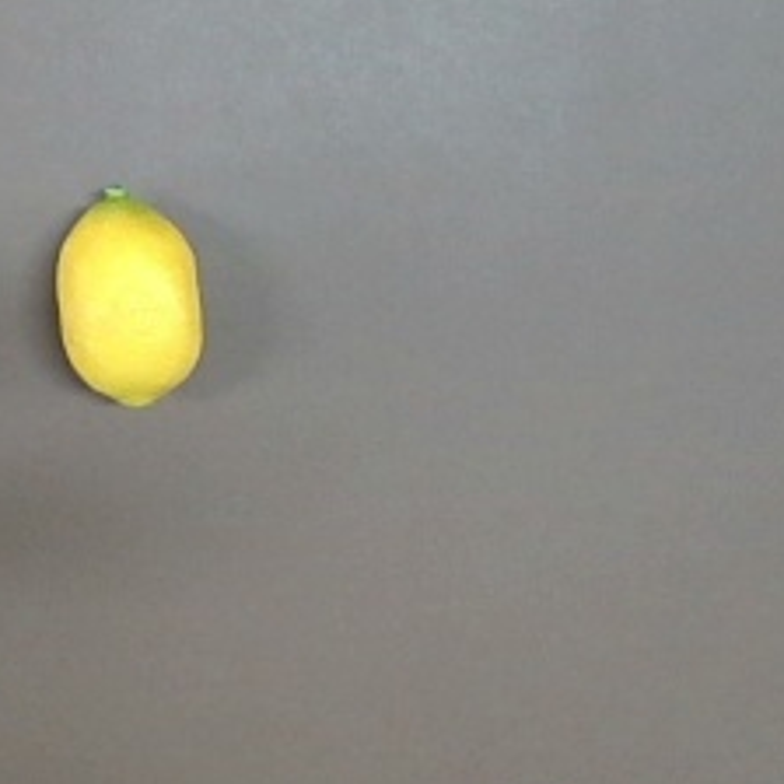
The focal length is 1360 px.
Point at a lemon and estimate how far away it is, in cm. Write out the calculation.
Pixel: (127, 281)
Edges: (116, 186), (140, 405)
Size in the image = √((140 - 116)² + (405 - 186)²) = 220 px
Real size ≈ 9.4 cm
Distance = focal length · real size / size in the image = 1360 · 9.4 / 220 = 58.1 cm
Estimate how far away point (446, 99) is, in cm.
59.5
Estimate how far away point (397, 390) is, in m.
0.615
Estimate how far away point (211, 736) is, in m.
0.638
